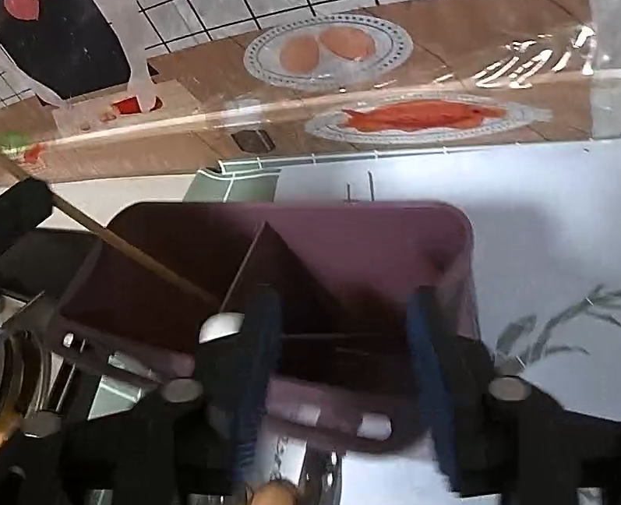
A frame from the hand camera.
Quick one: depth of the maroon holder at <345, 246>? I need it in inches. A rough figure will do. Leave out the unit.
8

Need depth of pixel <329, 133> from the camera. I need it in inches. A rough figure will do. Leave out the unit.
13

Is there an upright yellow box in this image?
No.

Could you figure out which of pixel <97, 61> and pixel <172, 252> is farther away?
pixel <97, 61>

